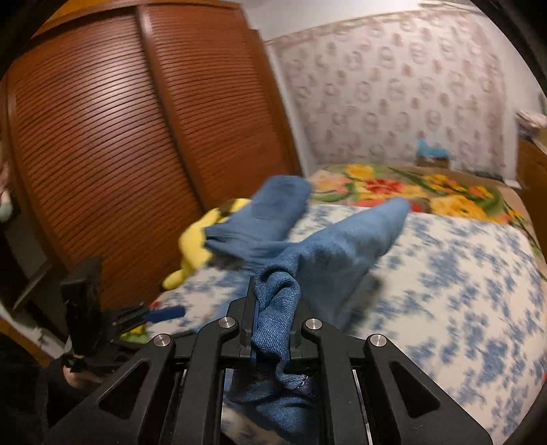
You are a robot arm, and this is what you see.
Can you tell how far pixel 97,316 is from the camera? Around 7 inches.
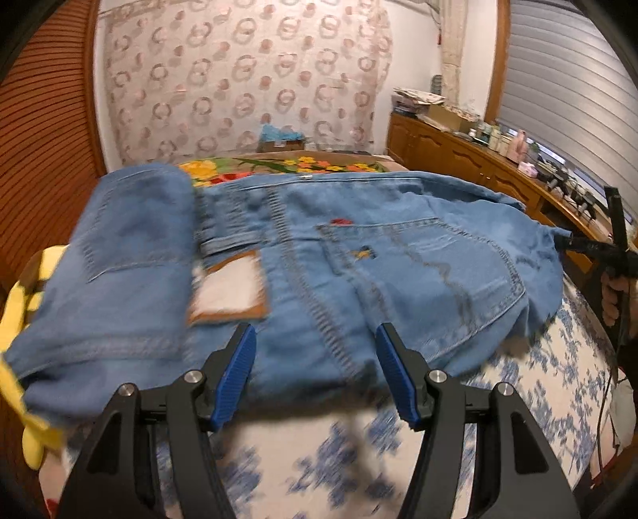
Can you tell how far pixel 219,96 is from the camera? Around 53 inches.
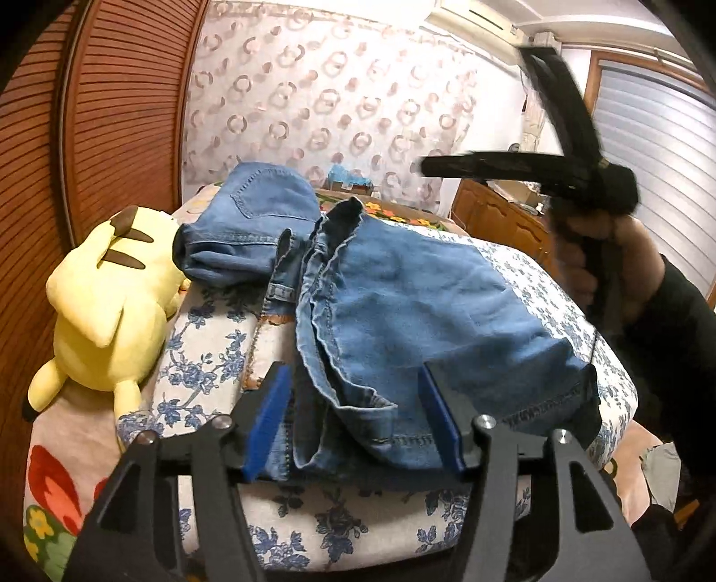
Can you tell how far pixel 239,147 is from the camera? Around 65 inches.
